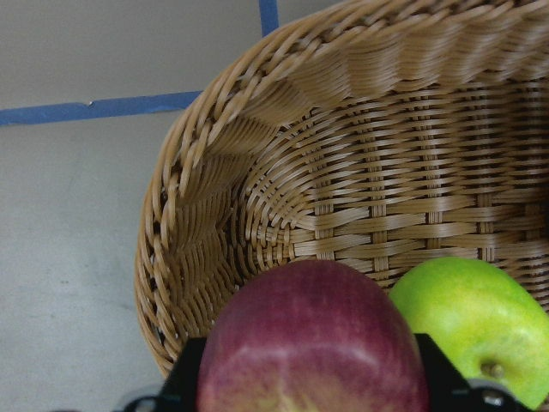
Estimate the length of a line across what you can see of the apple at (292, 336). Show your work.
True size ≈ 6.6 cm
Endpoints: (208, 336), (413, 336)
Size in the image = 413 − 208 = 205 px
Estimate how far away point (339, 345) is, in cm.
11.3
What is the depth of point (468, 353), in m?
0.19
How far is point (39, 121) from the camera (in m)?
0.23
